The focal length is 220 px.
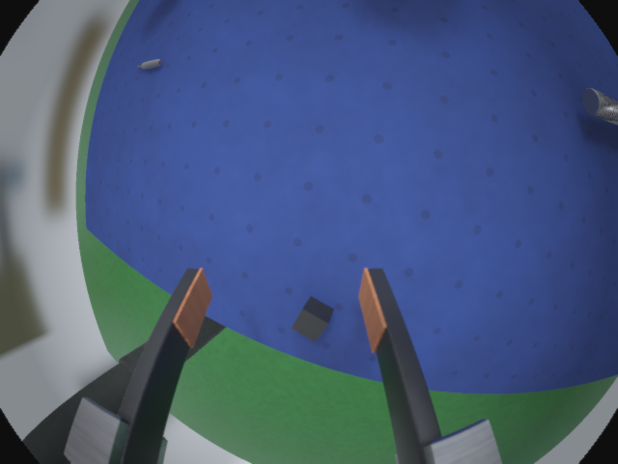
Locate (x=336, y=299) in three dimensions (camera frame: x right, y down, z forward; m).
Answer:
(0.017, 0.041, 0.130)

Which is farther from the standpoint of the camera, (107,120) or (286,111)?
(107,120)

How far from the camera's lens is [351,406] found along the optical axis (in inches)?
48.96

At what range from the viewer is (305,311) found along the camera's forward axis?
0.118m

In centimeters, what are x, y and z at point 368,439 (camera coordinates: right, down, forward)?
(51.8, 180.8, 127.5)

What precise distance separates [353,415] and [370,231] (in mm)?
1826

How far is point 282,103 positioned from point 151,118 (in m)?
0.145

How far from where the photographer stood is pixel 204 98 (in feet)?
0.440

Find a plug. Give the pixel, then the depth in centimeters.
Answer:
[151,64], 13.8 centimeters

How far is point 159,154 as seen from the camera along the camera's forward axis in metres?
0.156

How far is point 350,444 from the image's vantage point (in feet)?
4.414

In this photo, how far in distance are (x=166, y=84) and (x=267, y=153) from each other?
14.2cm

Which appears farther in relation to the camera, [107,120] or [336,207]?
[107,120]

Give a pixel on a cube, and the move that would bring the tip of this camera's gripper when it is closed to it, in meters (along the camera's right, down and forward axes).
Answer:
(313, 319), offset (0.014, 0.027, 0.029)

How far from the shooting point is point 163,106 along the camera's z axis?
148 mm

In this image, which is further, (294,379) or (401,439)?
(294,379)

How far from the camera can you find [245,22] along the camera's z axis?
0.372 ft

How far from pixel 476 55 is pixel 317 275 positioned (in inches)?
6.91

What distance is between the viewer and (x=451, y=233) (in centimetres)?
10.4
